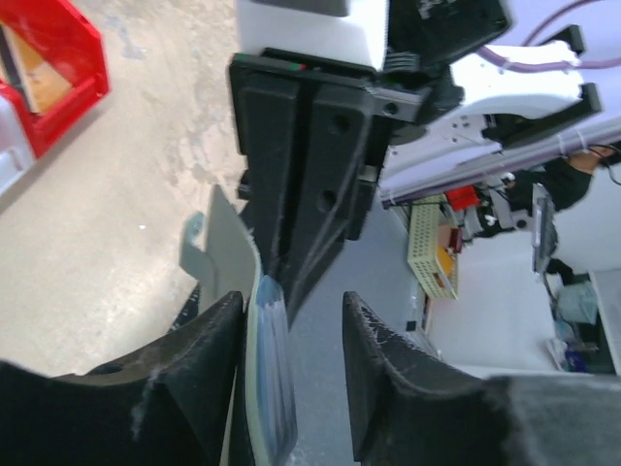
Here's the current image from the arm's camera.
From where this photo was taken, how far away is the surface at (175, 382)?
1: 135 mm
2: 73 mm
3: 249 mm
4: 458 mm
2
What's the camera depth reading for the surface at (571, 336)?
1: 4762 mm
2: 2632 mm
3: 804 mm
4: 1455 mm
2
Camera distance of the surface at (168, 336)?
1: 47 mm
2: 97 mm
2
